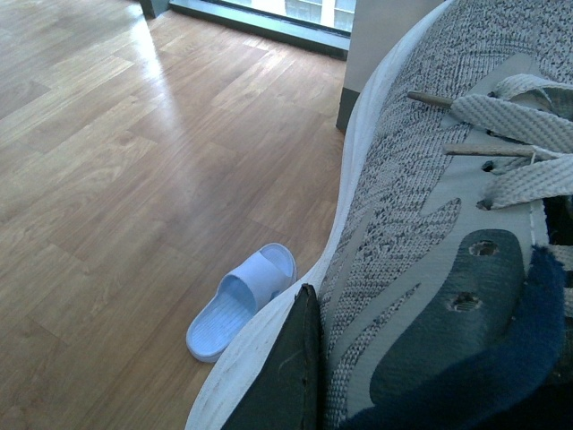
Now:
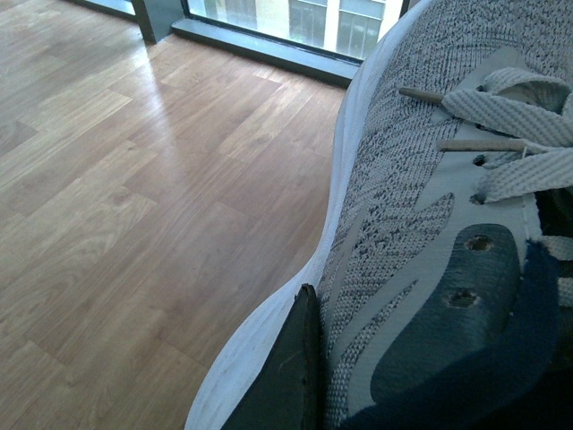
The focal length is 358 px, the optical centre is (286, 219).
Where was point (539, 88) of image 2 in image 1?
moved
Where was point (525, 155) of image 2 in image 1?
moved
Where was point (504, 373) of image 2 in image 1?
on the gripper
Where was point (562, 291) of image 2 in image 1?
on the gripper
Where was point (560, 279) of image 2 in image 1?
on the gripper
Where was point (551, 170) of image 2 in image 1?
moved
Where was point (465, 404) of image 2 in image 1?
on the gripper
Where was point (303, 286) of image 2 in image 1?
on the gripper
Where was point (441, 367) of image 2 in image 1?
on the gripper
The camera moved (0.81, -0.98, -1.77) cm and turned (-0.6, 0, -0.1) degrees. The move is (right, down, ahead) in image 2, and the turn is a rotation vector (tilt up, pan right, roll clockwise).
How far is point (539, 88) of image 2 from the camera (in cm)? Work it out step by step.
Match in image 1: it moved, so can't triangulate
Estimated depth ≈ 9.6 cm
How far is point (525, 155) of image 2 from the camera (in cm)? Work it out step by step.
Match in image 1: it moved, so can't triangulate
Estimated depth ≈ 8.2 cm
